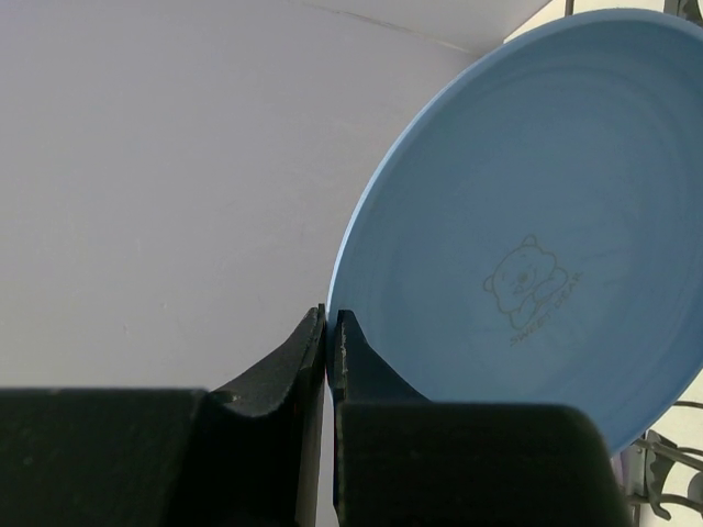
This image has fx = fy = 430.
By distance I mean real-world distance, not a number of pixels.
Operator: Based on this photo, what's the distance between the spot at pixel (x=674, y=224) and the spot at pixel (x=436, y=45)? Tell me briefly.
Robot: Around 53.0 cm.
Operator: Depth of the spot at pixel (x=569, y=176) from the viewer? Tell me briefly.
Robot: Maybe 17.5 cm.
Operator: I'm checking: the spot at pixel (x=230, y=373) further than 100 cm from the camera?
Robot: No.
